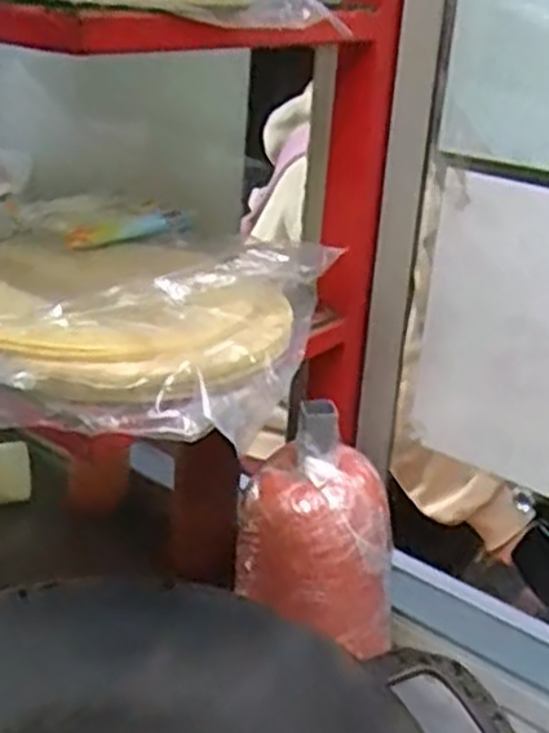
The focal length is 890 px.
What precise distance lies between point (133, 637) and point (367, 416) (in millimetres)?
259

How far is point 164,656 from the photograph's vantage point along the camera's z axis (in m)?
0.521

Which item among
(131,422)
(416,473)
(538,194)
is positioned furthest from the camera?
(416,473)

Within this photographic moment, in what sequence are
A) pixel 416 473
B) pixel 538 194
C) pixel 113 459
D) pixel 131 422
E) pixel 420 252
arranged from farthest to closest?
pixel 416 473
pixel 113 459
pixel 420 252
pixel 538 194
pixel 131 422

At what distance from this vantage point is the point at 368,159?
640mm

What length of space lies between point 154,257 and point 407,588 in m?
0.363

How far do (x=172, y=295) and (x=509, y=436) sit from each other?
0.260 metres

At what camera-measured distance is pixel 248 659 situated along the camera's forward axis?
51.7 cm

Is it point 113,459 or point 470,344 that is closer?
point 470,344

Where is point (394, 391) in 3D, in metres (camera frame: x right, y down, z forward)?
(0.093, 0.019, 0.691)

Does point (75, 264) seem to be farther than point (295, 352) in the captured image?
Yes

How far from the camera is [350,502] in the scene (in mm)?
626

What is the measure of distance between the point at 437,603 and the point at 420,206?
35.7 cm

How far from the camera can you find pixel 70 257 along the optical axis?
664 mm

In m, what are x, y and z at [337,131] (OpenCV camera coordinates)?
(0.046, -0.169, 0.633)

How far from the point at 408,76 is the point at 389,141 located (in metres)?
0.048

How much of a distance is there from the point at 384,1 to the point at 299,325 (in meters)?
0.225

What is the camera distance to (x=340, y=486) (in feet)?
2.069

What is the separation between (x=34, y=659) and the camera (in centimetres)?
51.0

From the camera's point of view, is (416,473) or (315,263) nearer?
(315,263)

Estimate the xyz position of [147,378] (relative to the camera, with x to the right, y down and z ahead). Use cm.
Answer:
(-6.9, 0.6, 49.1)

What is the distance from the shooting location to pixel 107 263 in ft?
2.199

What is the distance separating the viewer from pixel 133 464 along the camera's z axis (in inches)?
36.92
